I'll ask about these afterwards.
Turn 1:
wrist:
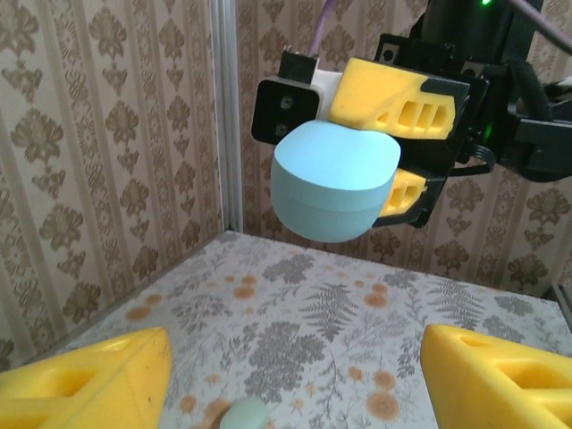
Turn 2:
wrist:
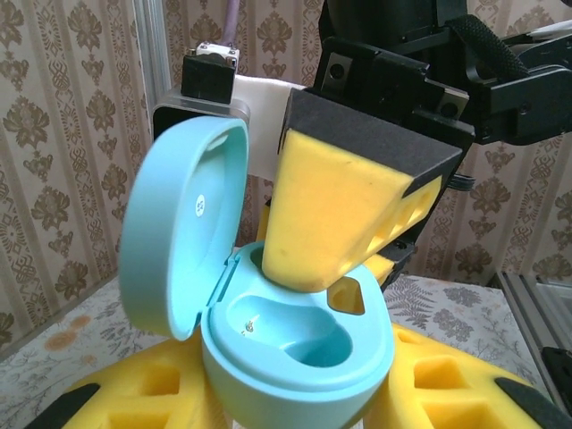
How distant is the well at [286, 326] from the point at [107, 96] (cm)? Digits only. 69.5
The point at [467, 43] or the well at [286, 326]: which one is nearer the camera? well at [286, 326]
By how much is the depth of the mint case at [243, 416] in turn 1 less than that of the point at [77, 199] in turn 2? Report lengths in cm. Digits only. 21.7
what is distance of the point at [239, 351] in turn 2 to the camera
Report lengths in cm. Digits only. 6.1
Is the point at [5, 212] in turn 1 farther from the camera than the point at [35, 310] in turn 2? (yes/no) no
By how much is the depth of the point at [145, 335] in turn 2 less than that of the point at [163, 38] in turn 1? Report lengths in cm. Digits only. 11.6
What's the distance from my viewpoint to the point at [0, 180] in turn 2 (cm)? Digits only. 47.9
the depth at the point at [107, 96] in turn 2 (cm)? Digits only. 63.6
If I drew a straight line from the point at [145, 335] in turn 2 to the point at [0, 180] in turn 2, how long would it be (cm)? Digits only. 29.7
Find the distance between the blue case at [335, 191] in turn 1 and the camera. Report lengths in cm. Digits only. 10.2
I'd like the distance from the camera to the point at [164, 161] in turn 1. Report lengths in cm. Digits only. 69.4
